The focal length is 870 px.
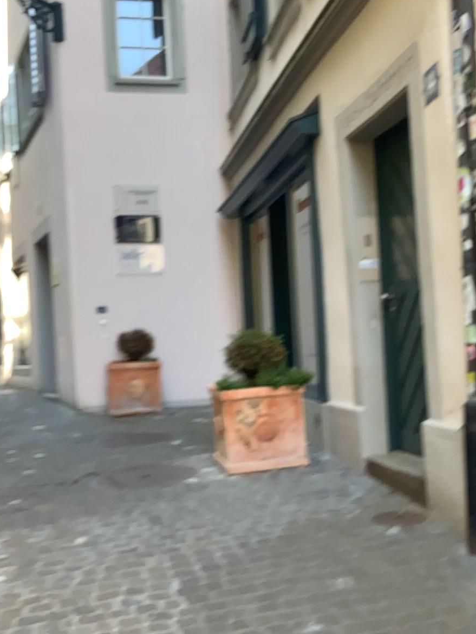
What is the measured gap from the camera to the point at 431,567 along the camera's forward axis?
3690 mm

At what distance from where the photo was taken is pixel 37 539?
443 cm

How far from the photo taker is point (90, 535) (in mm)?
4424

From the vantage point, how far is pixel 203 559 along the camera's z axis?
395 cm

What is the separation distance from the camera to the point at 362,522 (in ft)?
14.3

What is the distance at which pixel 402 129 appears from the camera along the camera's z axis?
194 inches

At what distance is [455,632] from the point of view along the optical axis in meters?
3.04

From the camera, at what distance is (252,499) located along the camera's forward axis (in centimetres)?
490

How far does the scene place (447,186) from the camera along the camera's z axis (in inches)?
159

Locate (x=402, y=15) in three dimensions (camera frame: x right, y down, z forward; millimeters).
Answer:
(848, -1549, 4485)
